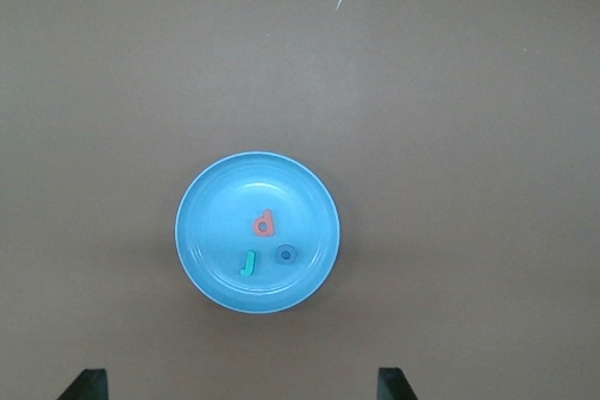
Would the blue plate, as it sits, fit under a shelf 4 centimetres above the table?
yes
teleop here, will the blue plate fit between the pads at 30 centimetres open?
yes
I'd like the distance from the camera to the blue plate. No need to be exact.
58 centimetres
